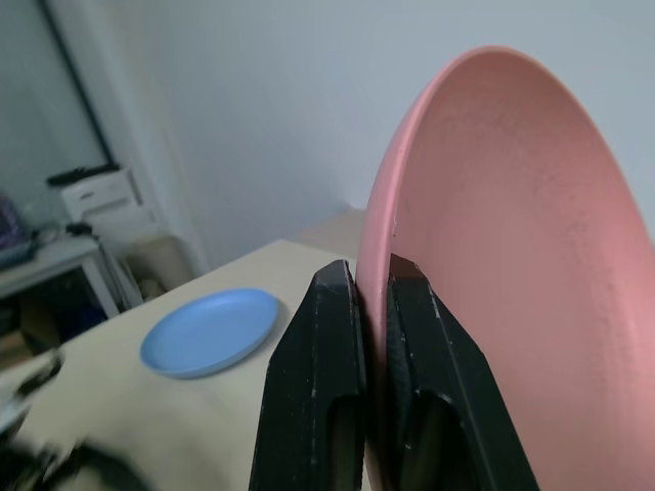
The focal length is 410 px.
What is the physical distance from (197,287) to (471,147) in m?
0.698

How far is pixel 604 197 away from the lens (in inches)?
7.20

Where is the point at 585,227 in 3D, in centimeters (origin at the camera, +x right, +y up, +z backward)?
(12.2, 0.8, -18.5)

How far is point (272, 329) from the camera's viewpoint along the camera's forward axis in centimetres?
55.1

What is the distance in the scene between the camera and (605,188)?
182 mm

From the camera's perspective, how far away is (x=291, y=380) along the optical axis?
62 mm

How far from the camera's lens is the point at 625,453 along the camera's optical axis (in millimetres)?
160

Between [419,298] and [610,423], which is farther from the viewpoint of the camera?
[610,423]

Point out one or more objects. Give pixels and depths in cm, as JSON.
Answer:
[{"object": "pink plate", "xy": [512, 266], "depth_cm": 16.1}]

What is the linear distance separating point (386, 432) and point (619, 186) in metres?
0.178

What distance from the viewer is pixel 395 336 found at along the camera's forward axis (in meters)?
0.067

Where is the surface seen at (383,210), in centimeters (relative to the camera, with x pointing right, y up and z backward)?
(1.2, 0.7, -7.7)

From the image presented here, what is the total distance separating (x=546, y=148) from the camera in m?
0.169

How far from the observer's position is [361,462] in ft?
0.204

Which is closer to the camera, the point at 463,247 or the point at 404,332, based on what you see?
the point at 404,332

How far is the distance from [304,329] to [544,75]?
0.139m
